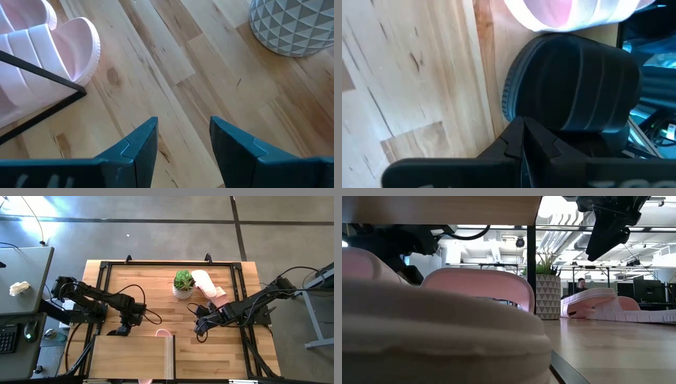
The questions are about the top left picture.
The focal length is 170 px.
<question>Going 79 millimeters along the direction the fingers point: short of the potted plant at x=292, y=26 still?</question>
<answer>Yes.</answer>
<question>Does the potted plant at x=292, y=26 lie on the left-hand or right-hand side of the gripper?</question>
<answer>Right.</answer>
